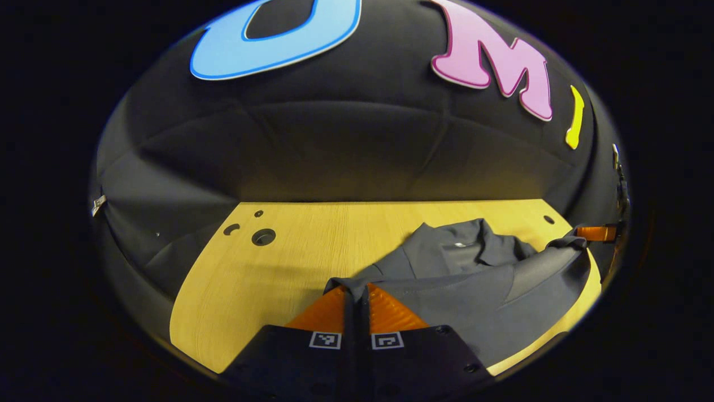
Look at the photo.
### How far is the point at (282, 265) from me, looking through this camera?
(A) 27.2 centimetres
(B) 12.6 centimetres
A

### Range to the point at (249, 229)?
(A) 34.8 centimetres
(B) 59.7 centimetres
A

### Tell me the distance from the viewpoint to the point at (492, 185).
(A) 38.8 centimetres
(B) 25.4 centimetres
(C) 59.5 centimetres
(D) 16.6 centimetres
A

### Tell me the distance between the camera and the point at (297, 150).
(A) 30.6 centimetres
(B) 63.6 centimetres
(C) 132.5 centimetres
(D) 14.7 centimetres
A

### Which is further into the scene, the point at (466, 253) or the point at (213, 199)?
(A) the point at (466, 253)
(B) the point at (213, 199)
B

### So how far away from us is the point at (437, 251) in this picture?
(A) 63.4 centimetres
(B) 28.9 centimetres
B

